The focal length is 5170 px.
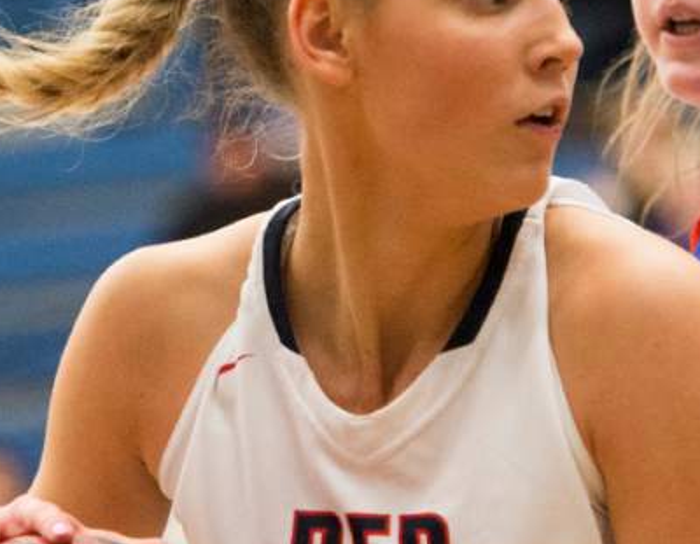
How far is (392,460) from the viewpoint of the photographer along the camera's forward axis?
5.21 meters

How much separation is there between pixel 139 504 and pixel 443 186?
0.78 metres

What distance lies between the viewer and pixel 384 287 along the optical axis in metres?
5.37

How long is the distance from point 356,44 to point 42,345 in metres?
19.5

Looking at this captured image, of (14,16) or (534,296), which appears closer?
(534,296)

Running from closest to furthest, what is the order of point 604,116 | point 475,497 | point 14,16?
point 475,497, point 604,116, point 14,16

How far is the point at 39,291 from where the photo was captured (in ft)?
82.8

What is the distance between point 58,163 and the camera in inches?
1031

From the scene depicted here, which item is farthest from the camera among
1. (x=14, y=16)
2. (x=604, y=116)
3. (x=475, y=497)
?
(x=14, y=16)

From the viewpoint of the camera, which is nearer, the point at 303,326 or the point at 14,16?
the point at 303,326

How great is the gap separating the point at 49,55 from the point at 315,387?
61 centimetres

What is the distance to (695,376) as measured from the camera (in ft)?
15.8

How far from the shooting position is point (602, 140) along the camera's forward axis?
58.8ft

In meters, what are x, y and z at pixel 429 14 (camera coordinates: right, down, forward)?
(0.08, -0.25, 5.08)

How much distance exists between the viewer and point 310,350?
5.46 meters

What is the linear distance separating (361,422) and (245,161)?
3.66 feet

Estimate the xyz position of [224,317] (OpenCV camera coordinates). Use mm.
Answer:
(-134, 49, 5561)

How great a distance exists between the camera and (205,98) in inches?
240

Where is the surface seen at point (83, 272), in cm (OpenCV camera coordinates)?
(-128, 0, 2492)

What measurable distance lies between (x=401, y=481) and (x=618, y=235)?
330 millimetres

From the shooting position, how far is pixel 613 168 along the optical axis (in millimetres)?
15908

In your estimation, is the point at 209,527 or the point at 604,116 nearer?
the point at 209,527

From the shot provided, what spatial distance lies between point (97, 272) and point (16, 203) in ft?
5.64
